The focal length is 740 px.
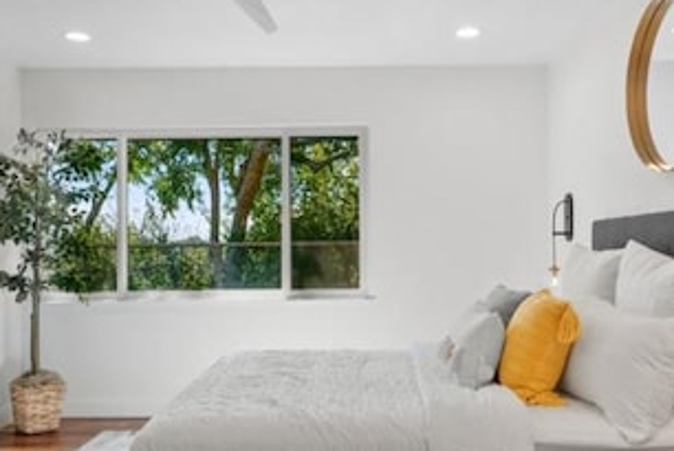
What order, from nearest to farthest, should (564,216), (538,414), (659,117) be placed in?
(538,414) → (659,117) → (564,216)

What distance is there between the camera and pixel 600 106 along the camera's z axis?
4.06 meters

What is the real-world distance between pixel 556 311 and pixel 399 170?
276 cm

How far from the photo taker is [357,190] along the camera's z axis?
5324 mm

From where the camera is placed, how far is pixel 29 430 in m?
4.70

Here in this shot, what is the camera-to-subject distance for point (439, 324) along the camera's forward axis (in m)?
5.20

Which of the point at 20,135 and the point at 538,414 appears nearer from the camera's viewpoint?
the point at 538,414

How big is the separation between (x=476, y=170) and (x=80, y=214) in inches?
112

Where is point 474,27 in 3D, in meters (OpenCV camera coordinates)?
(0.79, -1.14, 4.28)

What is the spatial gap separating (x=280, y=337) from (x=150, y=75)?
6.79ft

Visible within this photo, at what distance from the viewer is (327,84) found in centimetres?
525

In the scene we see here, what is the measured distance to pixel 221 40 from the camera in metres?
4.56

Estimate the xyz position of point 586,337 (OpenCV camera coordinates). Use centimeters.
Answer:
(87, 39, 254)

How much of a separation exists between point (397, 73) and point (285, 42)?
3.22 ft

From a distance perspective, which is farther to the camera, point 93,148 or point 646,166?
point 93,148

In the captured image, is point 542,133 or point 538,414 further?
point 542,133

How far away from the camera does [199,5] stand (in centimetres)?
390

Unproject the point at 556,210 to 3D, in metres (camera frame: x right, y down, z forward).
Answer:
(1.42, -0.10, 4.76)

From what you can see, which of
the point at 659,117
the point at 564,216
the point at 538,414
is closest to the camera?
the point at 538,414

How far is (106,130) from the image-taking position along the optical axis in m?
5.33

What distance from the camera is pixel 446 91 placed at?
5.23 meters

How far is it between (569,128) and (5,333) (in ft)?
13.0

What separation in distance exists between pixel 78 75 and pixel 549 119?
10.9 ft
